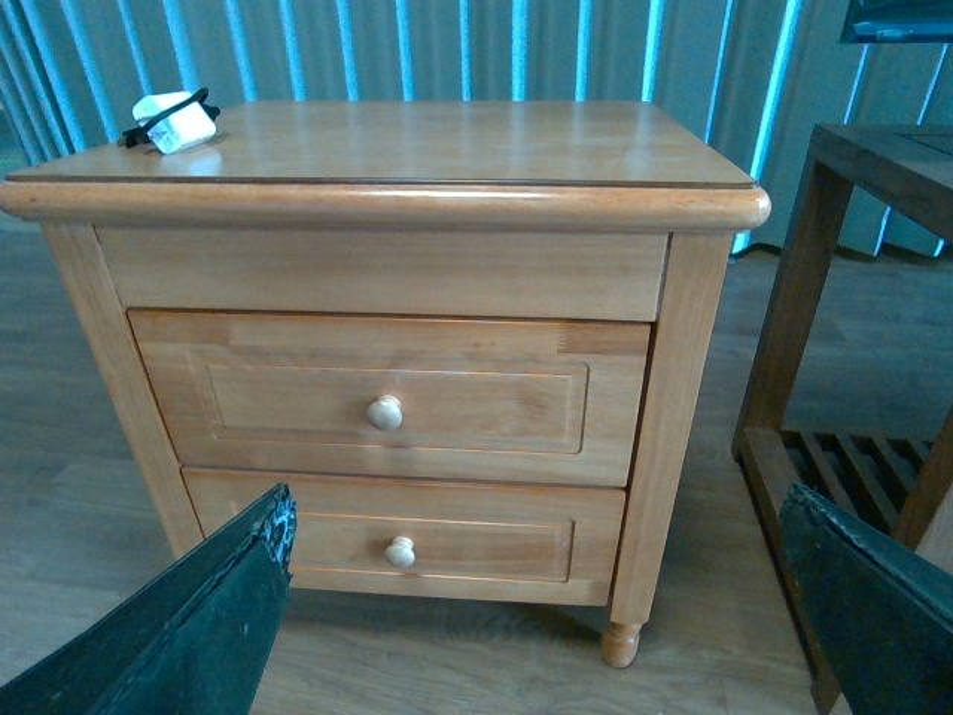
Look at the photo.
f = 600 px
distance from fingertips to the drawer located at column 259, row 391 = 38 centimeters
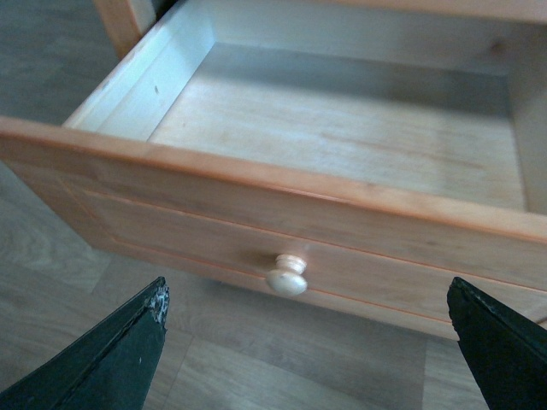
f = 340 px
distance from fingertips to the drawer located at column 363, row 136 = 25 centimeters
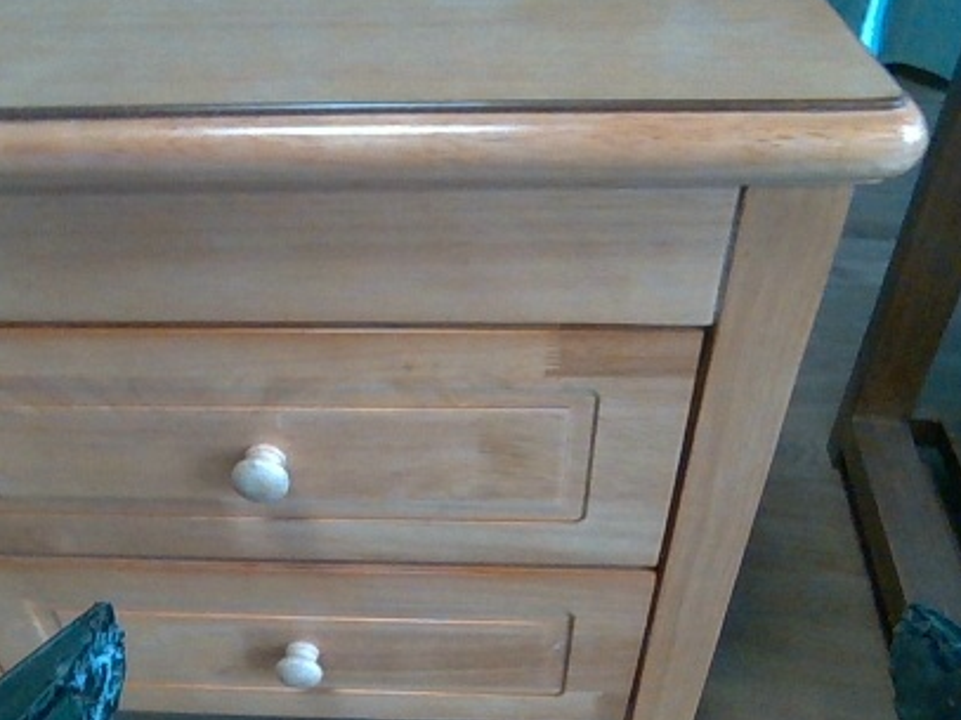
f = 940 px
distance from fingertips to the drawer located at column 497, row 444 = 31 centimeters
